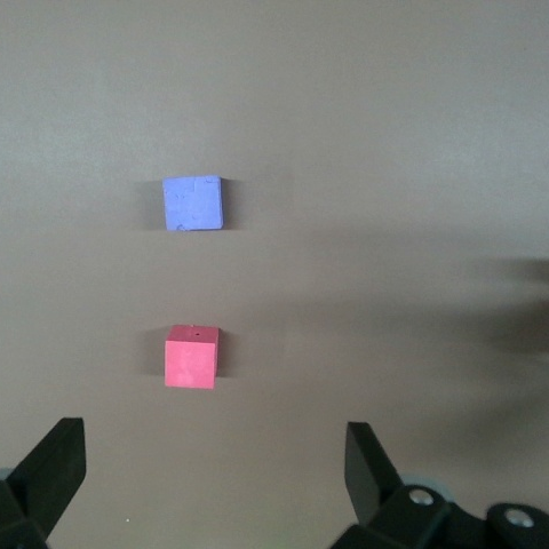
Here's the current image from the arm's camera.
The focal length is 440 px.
Input: how much further does the gripper need to advance to be level with the purple-blue block near (192, 199)
(Unit: cm) Round it. Say it as you would aloud.
Output: Thirty-four centimetres.
Input: how much further does the gripper need to advance to be level with the pinkish-red block near (190, 351)
(Unit: cm) Round it. Say it as you would aloud.
Output: Thirty-six centimetres.
Input: The pinkish-red block near (190, 351), left or right of the fingertips, and how much, in cm? Round it. Say it as you would aloud.
Output: Five centimetres to the left.
Input: In the camera on the hand, the purple-blue block near (192, 199) is how much up or down from the gripper center line, in cm? Round it. Say it as you would aloud.
Output: Twelve centimetres up.
Input: Must the jaws be moved left so they line up with the purple-blue block near (192, 199)? Yes or no?
Output: Yes.
